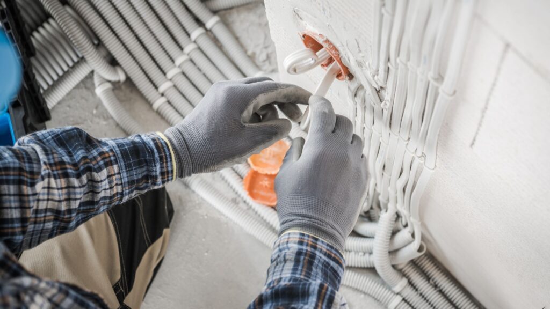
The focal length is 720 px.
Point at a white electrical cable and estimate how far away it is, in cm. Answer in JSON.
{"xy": [321, 91], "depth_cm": 113.6}
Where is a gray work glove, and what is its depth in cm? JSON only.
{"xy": [322, 177], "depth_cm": 106.3}
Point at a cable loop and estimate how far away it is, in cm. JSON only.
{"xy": [304, 60], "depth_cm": 112.4}
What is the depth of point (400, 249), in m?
1.347
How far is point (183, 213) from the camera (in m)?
1.521
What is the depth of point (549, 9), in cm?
76.4
